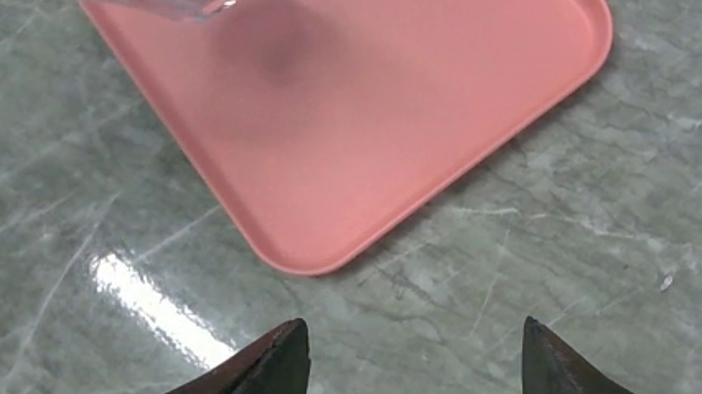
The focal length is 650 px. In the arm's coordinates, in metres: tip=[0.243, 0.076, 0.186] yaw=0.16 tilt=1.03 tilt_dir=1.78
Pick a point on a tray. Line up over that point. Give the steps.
Tray: at (412, 20)
Spot straight below the gripper: (453, 348)
Gap right in the picture ~ -0.022 m
Gap up in the picture ~ 0.174 m
Picture right, in the arm's axes = (cos(yaw), sin(yaw)) = (cos(0.16), sin(0.16)) = (0.987, 0.159)
Picture up, in the arm's axes = (-sin(yaw), cos(yaw)) = (-0.159, 0.987)
Move = gap right * picture right + gap up * picture up = -0.022 * (0.987, 0.159) + 0.174 * (-0.159, 0.987) = (-0.049, 0.168) m
New position = tip + move = (0.243, 0.076) + (-0.049, 0.168) = (0.194, 0.244) m
Distance to move = sqrt((-0.049)**2 + 0.168**2) = 0.175 m
Already lined up (within 0.02 m)? 0.175 >= 0.02, so no
